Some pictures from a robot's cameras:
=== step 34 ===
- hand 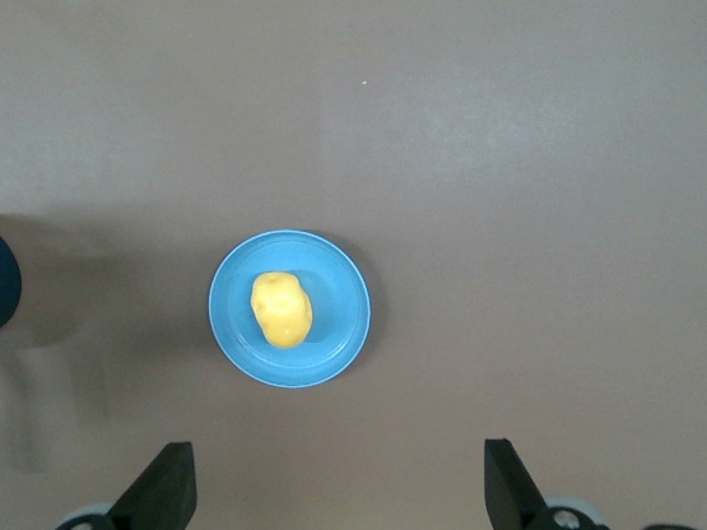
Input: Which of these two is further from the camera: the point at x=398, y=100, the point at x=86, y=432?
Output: point at x=86, y=432
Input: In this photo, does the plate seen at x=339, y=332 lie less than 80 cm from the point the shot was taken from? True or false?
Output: True
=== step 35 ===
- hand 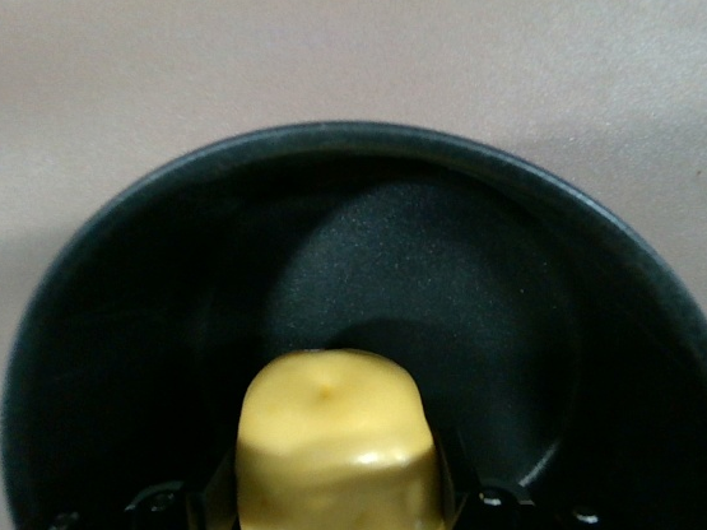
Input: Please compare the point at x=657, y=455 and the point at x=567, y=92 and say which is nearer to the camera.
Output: point at x=657, y=455
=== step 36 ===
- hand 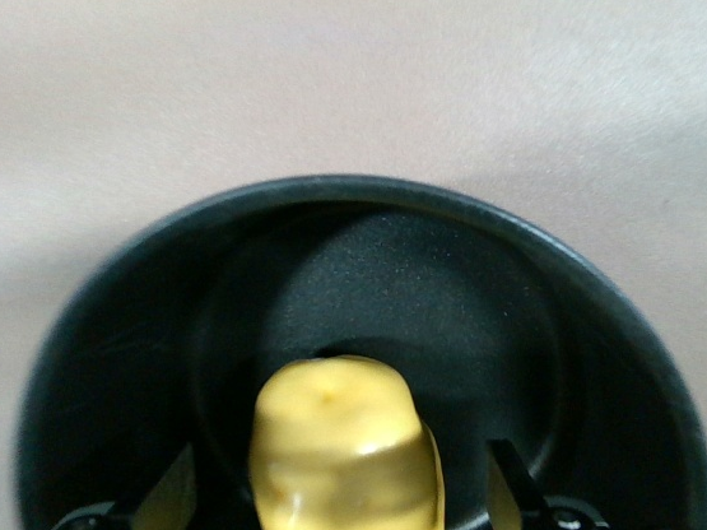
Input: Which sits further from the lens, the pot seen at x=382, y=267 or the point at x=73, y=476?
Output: pot seen at x=382, y=267
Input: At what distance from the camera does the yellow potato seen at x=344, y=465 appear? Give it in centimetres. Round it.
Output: 15
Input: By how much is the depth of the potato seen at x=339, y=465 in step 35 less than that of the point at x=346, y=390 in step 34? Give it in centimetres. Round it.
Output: 50
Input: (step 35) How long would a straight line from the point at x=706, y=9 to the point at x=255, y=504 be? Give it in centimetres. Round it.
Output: 20
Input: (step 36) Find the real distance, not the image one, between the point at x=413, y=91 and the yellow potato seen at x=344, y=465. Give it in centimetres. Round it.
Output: 13
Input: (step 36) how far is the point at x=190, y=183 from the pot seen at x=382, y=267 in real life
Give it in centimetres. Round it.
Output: 8
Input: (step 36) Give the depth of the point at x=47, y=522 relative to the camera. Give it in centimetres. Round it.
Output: 13
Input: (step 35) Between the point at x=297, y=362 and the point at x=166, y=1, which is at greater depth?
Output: point at x=166, y=1
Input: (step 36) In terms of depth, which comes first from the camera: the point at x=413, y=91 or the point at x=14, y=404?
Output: point at x=413, y=91
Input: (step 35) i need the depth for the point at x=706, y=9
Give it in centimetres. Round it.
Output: 15
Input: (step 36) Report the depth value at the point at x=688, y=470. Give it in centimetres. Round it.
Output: 10
